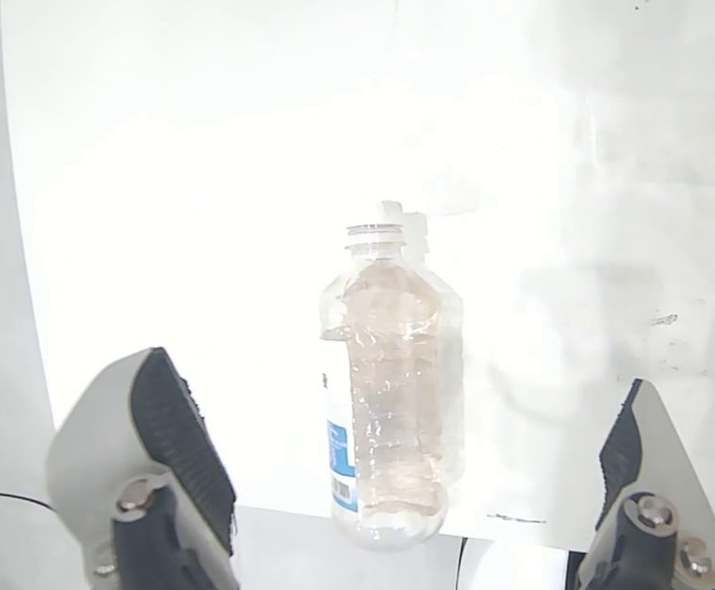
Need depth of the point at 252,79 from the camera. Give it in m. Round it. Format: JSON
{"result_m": 0.28}

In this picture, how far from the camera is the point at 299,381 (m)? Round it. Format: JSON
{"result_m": 0.29}

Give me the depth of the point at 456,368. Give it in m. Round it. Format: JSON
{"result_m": 0.26}

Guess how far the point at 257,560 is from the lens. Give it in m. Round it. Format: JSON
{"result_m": 1.08}

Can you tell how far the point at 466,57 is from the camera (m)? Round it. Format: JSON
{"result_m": 0.24}

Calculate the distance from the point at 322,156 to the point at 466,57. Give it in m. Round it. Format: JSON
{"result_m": 0.09}

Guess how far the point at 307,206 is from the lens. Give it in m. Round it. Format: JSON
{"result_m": 0.28}

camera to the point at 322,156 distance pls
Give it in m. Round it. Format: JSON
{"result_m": 0.27}

